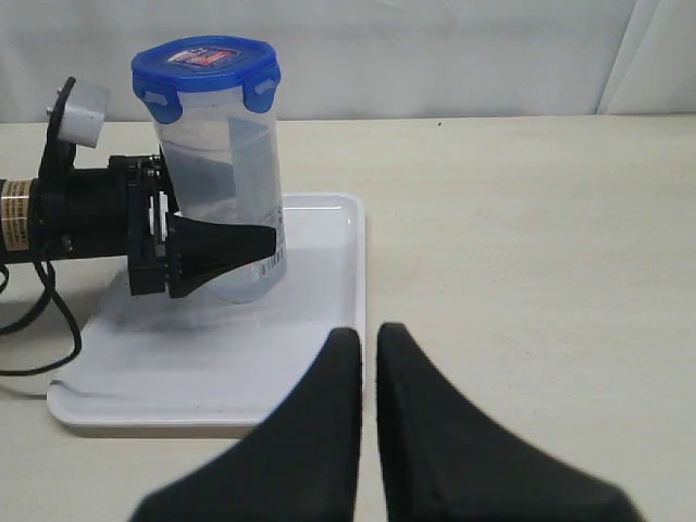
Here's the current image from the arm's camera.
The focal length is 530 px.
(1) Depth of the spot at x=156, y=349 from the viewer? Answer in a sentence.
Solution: In this image, the depth of the spot at x=156, y=349 is roughly 37.9 cm.
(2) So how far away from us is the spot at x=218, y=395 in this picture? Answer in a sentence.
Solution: From the viewpoint of this photo, the spot at x=218, y=395 is 34.6 cm away.
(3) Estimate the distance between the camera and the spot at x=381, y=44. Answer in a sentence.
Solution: The spot at x=381, y=44 sits 66.2 cm from the camera.
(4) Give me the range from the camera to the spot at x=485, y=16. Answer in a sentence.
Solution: Along the camera's viewing axis, the spot at x=485, y=16 is 63.9 cm out.
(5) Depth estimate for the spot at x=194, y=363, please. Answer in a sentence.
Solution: By my estimate, the spot at x=194, y=363 is 36.8 cm from the camera.
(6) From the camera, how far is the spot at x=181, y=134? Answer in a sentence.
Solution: The image puts the spot at x=181, y=134 at a depth of 33.4 cm.
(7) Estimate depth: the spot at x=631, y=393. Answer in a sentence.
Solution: The range from the camera to the spot at x=631, y=393 is 34.2 cm.
